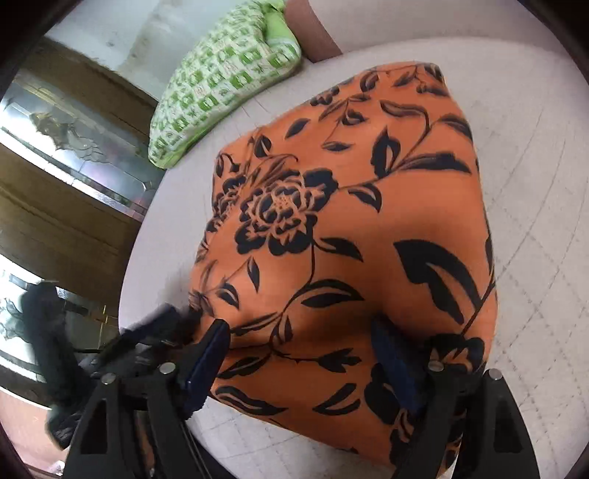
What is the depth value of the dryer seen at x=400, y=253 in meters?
The camera can't see the dryer from here.
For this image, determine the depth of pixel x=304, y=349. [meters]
0.11 m
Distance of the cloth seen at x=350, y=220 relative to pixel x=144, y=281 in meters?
0.44 m
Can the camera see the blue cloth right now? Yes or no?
no
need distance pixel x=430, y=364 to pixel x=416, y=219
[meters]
0.06 m
